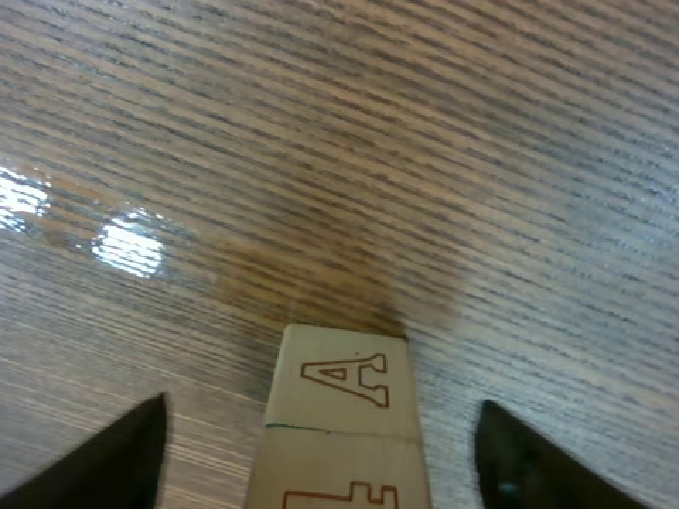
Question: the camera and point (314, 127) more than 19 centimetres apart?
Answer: No.

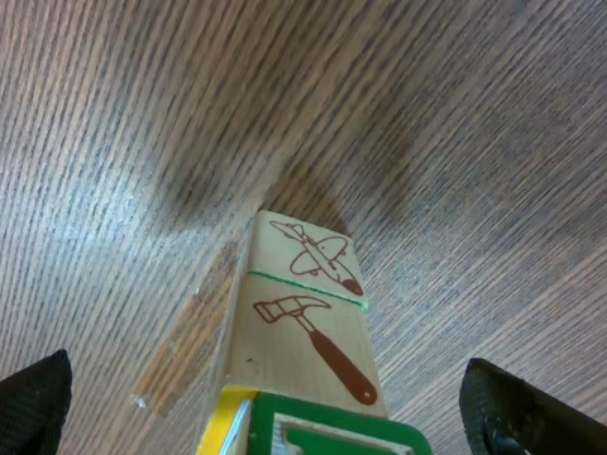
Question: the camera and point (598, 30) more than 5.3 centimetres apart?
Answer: Yes.

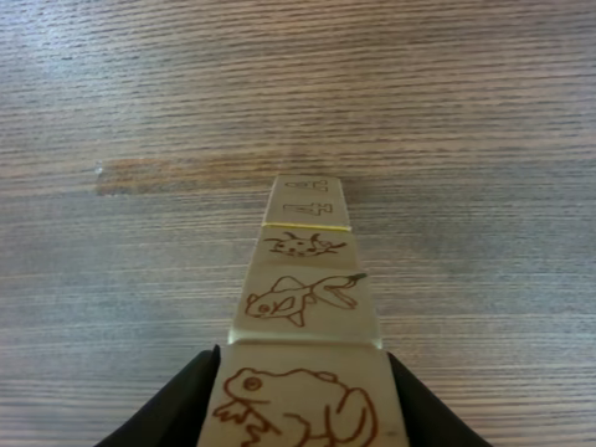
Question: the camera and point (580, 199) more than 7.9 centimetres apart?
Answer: Yes.

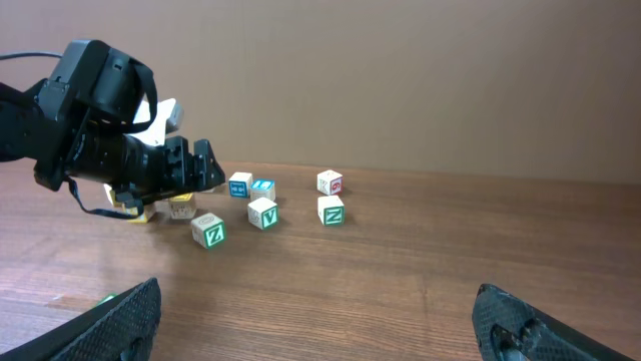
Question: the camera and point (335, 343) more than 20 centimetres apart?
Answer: Yes.

